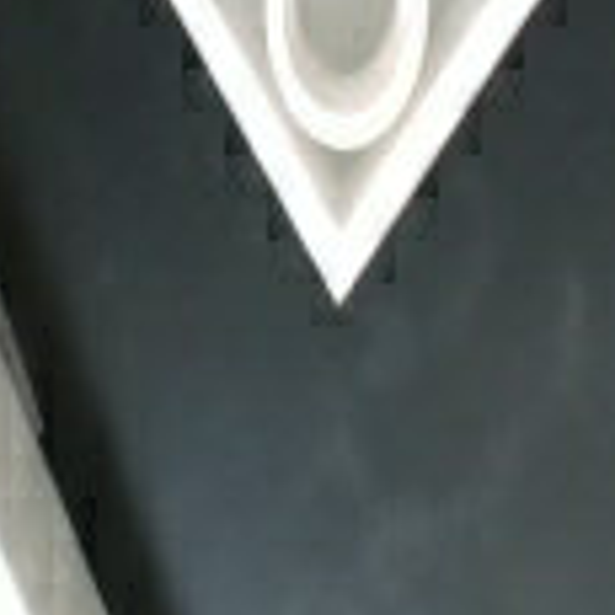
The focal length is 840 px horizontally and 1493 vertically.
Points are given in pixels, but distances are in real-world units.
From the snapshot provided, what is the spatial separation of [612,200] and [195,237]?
9.9 centimetres

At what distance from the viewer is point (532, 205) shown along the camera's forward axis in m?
0.203

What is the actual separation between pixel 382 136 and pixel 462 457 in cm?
6.3

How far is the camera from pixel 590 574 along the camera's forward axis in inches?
8.65

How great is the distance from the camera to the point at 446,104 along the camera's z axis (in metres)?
0.166

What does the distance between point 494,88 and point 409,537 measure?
67 millimetres

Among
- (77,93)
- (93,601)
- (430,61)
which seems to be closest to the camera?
(430,61)

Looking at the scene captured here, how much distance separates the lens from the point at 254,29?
18.3cm

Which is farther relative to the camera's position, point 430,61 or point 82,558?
point 82,558

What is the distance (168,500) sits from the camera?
0.711 feet

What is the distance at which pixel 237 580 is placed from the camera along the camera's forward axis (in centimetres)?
22.0

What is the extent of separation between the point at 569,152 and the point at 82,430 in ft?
0.411

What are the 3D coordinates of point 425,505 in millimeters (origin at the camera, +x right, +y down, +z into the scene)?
(30, 28, 217)

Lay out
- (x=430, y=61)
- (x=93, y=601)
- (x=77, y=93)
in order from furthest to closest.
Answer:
(x=93, y=601), (x=77, y=93), (x=430, y=61)

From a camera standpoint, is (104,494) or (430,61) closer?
(430,61)

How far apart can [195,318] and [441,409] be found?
2.46 inches

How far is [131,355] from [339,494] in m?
0.056

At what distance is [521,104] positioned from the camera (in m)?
0.198

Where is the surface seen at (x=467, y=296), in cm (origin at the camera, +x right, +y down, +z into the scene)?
(3.9, -0.1, 20.7)

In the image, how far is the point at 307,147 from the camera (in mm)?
174

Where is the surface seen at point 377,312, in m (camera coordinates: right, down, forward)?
(0.017, 0.001, 0.208)

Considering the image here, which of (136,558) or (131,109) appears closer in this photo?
(131,109)

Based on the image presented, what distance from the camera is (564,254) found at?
20.5 centimetres
